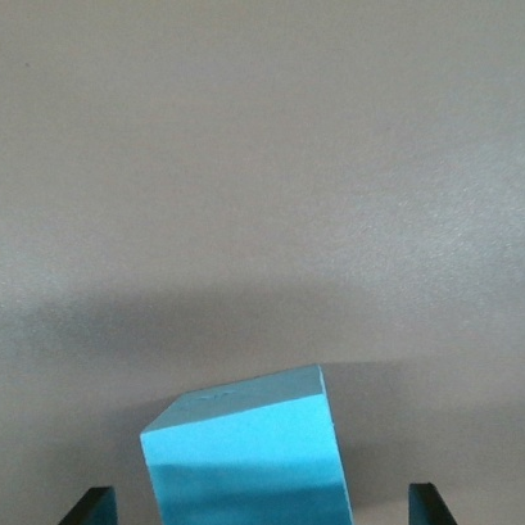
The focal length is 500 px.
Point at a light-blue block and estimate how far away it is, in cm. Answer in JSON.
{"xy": [244, 462], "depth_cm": 16.0}
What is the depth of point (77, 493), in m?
0.217
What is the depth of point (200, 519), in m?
0.161
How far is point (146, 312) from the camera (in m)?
0.212
